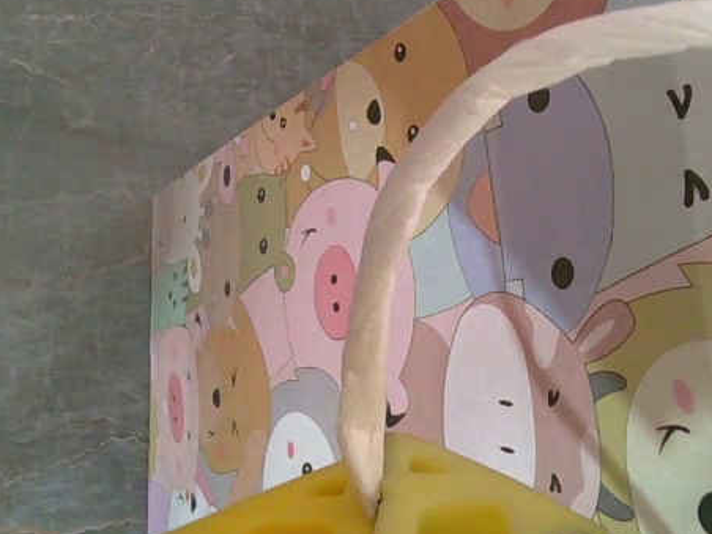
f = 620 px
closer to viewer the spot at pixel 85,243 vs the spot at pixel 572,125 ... The spot at pixel 572,125.
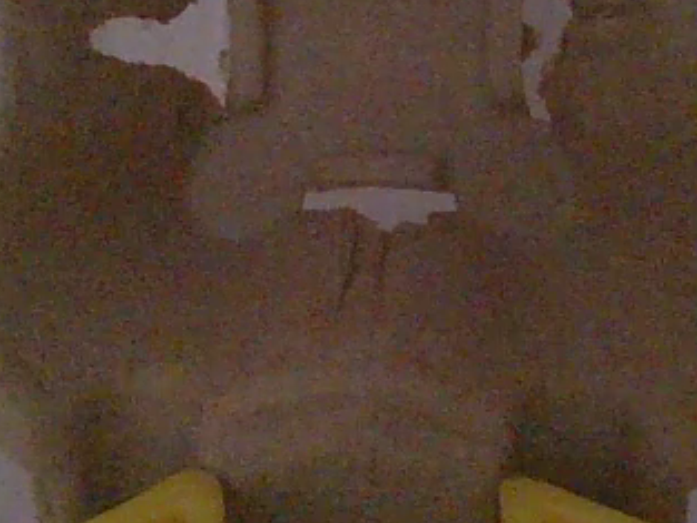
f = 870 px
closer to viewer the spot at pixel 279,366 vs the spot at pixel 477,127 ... The spot at pixel 279,366.
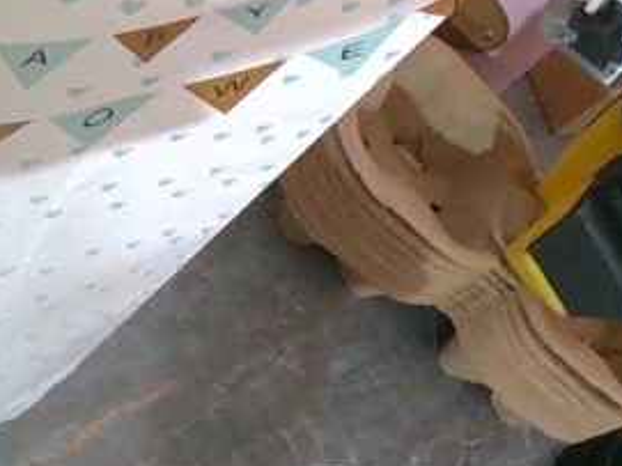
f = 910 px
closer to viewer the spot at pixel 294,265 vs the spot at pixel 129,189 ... The spot at pixel 129,189.
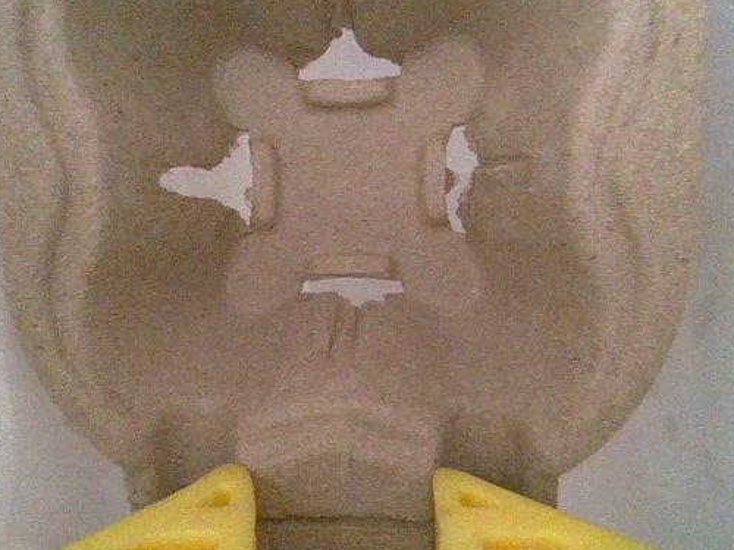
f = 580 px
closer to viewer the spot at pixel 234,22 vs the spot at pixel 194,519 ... The spot at pixel 194,519.
